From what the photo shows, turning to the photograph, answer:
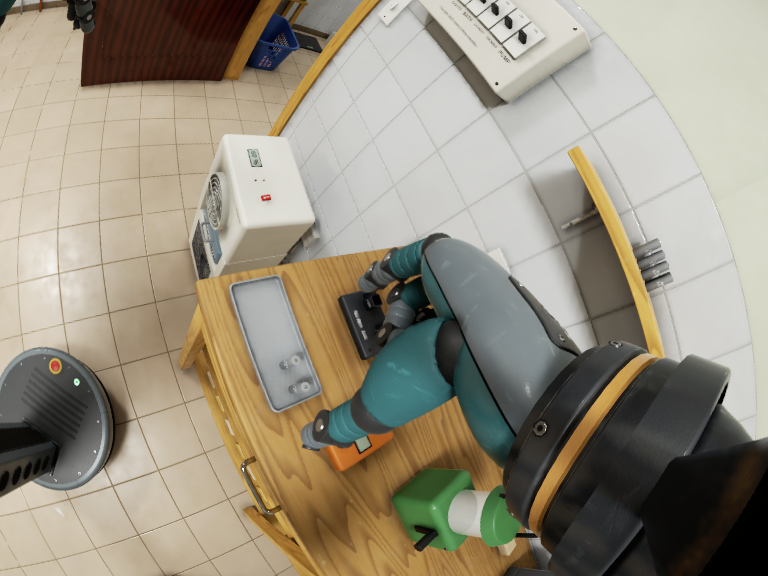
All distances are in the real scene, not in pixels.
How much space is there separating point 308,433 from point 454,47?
0.786m

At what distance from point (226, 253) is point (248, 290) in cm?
45.9

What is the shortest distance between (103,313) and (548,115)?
1495mm

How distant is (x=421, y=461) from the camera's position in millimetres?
545

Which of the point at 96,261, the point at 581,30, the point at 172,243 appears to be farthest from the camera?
the point at 172,243

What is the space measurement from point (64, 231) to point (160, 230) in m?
0.463

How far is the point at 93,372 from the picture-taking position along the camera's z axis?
73.0cm

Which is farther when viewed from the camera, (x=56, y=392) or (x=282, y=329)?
(x=56, y=392)

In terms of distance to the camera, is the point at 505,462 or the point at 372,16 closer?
the point at 505,462

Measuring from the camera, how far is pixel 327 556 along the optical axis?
1.196ft

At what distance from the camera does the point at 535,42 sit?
39.6 centimetres

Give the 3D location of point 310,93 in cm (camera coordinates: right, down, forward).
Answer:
(-25.9, -68.6, 95.8)

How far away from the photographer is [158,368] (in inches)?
38.02

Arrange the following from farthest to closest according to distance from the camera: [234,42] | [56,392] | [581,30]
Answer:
[234,42]
[56,392]
[581,30]

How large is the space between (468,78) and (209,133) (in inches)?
58.35

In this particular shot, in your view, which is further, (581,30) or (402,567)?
(402,567)

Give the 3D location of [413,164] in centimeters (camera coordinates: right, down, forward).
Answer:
(7.2, -30.1, 73.3)

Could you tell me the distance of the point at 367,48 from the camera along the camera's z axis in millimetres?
745

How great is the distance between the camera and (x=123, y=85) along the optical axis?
111.5cm

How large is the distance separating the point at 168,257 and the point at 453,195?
1.156 metres

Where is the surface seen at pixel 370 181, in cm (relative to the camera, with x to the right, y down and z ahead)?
(-3.7, -29.3, 84.3)

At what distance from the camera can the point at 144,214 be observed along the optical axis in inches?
43.11

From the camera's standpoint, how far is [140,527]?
669 millimetres
